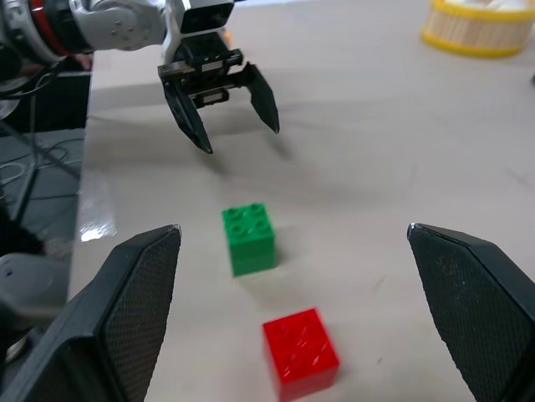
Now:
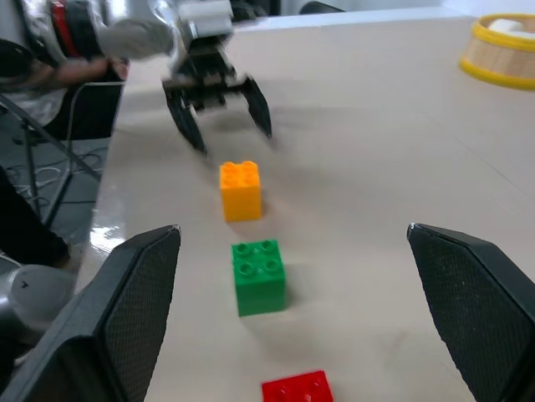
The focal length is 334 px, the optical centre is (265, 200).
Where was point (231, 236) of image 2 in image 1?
[218, 206]
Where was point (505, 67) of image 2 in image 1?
[461, 37]
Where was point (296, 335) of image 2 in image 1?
[287, 287]
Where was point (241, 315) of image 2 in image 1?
[235, 275]
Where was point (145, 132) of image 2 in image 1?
[121, 114]
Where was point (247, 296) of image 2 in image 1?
[239, 255]
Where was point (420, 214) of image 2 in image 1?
[391, 175]
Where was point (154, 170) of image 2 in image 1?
[134, 150]
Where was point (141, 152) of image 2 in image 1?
[119, 133]
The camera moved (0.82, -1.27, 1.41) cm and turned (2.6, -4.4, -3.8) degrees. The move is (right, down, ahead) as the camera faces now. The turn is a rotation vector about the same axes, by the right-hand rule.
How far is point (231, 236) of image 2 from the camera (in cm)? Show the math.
Same point in image 1: (218, 206)
Lens distortion: small
Without the rotation = (218, 206) rotated by (-2.6, 4.4, 3.8) degrees = (243, 219)
Shift in y = 219 - 236 = -17 px
Pixels from centre = 219 - 200 = 19 px
Depth = (focal length * move down - pixels from centre * move ahead) / shift = (334 * (-1.27) - 19 * 1.41) / (-17) = (-424.18 - 26.79) / (-17) = -450.97 / (-17) = 26.5 cm
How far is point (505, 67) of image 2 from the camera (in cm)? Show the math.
Same point in image 1: (461, 37)
Lens distortion: small
Without the rotation = (461, 37) rotated by (-2.6, 4.4, 3.8) degrees = (503, 62)
Shift in y = 62 - 67 = -5 px, too small to triangulate
Estimated depth ≈ 48.9 cm
